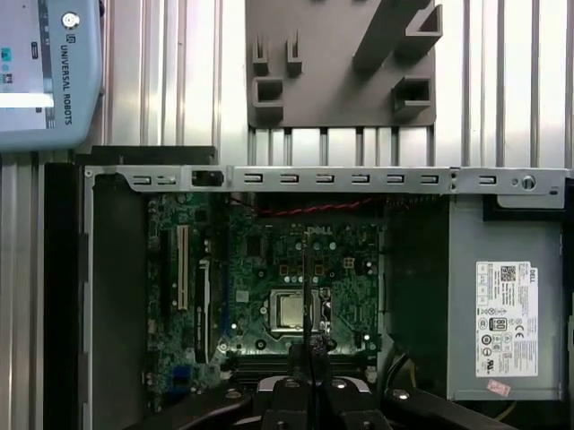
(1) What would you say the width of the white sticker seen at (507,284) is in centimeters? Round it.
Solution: 4 cm
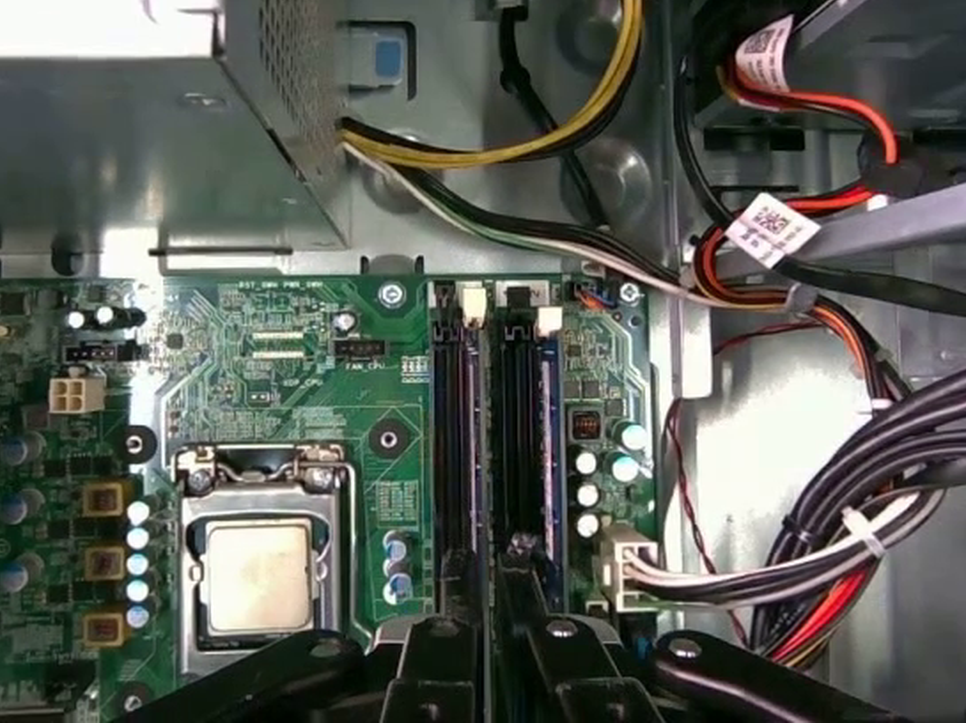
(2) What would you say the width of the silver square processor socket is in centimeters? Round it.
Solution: 3 cm
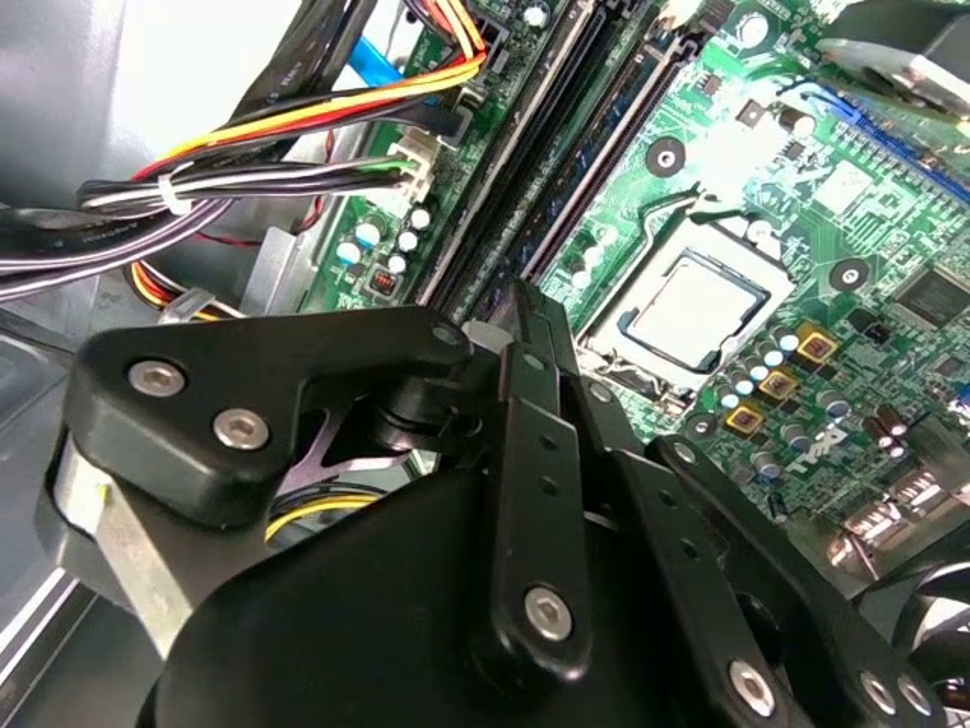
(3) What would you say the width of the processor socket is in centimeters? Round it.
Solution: 6 cm
